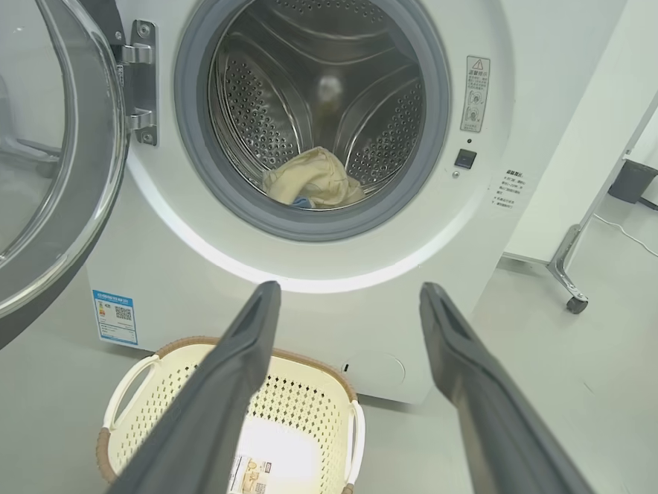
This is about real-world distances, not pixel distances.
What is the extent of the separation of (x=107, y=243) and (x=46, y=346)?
0.29 meters

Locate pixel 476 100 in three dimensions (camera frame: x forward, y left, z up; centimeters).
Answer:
(42.8, -17.7, 17.6)

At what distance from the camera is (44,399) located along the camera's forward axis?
571mm

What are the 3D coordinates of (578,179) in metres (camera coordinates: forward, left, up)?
(1.138, -0.822, 0.224)

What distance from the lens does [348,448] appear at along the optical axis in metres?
0.45

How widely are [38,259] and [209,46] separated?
30.0 centimetres

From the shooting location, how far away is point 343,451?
458 mm

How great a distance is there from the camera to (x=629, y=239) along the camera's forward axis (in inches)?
83.87

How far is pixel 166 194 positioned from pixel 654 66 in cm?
132.4

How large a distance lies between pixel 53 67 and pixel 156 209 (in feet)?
0.74

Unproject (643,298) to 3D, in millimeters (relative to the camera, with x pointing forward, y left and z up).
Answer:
(1391, -1314, -213)

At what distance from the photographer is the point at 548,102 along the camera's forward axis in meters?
0.41

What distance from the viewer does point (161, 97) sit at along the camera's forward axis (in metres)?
0.46

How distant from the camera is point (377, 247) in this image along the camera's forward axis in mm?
534

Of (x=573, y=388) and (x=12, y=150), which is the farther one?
(x=573, y=388)

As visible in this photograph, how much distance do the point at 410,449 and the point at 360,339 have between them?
0.749ft

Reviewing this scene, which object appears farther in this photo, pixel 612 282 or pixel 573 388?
pixel 612 282

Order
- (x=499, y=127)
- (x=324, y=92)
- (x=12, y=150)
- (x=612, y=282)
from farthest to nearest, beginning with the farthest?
(x=612, y=282) > (x=324, y=92) > (x=499, y=127) > (x=12, y=150)

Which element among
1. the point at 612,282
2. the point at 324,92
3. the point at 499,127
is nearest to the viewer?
the point at 499,127

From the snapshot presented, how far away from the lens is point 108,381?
0.63 metres

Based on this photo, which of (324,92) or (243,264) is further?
(324,92)

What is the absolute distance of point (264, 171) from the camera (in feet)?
1.97

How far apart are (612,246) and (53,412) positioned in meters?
2.46
